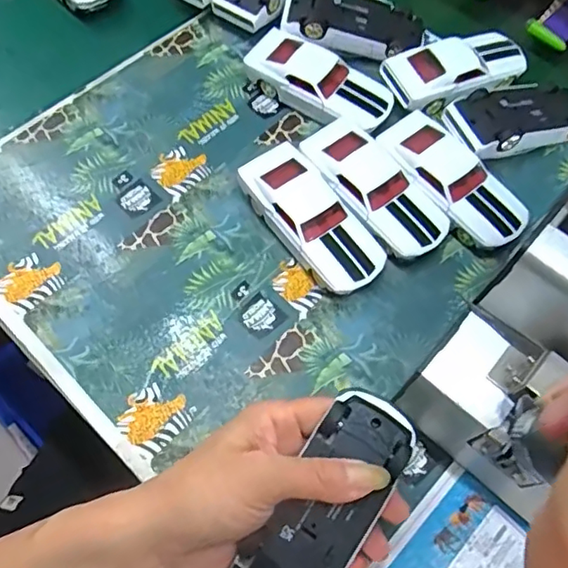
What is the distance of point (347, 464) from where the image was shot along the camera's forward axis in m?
0.29

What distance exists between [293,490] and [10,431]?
91.7 centimetres

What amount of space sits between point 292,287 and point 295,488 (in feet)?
0.56

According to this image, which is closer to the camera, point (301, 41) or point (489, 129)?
point (489, 129)

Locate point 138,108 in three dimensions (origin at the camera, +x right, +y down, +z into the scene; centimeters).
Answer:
(-12.7, -15.4, 47.8)

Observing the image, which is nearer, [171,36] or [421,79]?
[421,79]

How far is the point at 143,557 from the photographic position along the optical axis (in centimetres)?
27.5

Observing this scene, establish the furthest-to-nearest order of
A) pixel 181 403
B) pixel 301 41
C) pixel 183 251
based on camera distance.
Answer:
pixel 301 41
pixel 183 251
pixel 181 403

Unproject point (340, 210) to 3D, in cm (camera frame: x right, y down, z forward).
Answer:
(4.2, -5.4, 40.3)

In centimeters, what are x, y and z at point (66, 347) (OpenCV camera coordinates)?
(-15.3, 4.5, 38.3)

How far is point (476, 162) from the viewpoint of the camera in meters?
0.42

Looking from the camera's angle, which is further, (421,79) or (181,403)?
(421,79)

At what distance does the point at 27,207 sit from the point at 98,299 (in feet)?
0.34

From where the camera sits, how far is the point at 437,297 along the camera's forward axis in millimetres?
410

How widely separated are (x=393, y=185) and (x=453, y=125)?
0.07 metres

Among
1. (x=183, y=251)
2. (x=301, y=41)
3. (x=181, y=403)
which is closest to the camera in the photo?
(x=181, y=403)

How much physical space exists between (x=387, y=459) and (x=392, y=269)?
16.5 cm

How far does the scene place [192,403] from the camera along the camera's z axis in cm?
36.8

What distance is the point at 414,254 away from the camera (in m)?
0.40

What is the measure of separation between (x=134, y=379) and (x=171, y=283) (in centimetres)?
7.5

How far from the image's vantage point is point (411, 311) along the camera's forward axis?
0.40 meters

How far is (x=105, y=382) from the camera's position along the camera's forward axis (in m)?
0.37

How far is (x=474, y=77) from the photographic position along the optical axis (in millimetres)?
461
